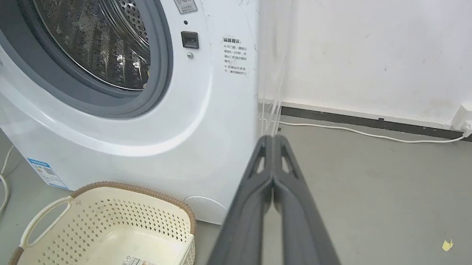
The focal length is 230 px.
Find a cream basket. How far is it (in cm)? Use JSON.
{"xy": [105, 227], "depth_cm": 57.0}
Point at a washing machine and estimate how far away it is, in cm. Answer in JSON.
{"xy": [210, 116], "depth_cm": 36.8}
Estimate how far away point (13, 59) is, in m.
0.401
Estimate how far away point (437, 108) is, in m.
0.856
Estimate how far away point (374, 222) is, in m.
0.643
